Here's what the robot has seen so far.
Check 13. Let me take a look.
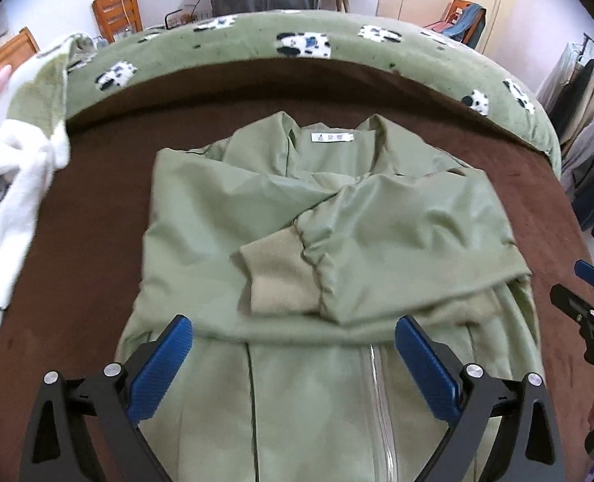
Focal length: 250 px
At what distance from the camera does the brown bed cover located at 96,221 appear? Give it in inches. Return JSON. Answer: {"estimate_in": 11.4}
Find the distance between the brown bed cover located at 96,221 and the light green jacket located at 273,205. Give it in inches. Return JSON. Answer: {"estimate_in": 10.9}
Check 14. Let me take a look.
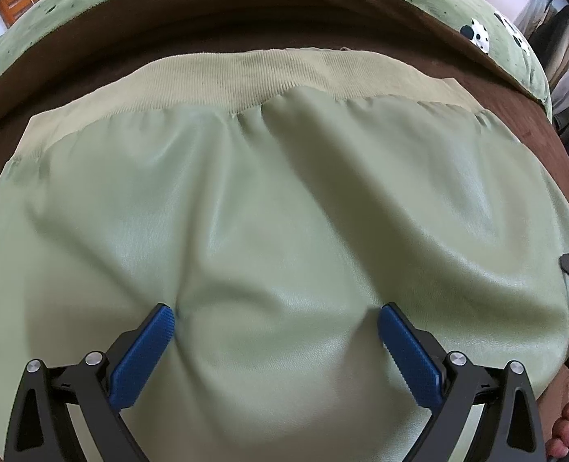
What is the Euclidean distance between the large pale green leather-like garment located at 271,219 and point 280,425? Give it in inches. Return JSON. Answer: {"estimate_in": 4.0}
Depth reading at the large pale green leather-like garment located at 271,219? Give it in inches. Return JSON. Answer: {"estimate_in": 4.8}
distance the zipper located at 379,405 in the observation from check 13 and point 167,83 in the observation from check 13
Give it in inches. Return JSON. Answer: {"estimate_in": 23.2}
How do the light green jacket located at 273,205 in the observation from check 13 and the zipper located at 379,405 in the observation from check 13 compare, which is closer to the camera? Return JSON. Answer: {"estimate": "zipper"}
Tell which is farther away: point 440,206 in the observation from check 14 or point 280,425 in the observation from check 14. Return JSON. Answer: {"estimate": "point 440,206 in the observation from check 14"}
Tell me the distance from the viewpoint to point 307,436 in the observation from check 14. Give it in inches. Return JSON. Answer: {"estimate_in": 3.6}
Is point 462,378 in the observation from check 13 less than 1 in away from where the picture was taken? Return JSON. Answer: {"estimate": false}
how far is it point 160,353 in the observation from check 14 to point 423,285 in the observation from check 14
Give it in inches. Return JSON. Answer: {"estimate_in": 5.2}
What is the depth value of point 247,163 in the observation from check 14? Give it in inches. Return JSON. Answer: {"estimate_in": 5.1}
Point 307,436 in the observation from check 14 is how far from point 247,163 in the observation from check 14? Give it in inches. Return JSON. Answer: {"estimate_in": 5.8}
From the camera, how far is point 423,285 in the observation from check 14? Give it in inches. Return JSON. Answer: {"estimate_in": 4.5}
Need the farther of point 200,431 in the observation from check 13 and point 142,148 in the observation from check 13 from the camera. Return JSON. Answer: {"estimate": "point 142,148 in the observation from check 13"}
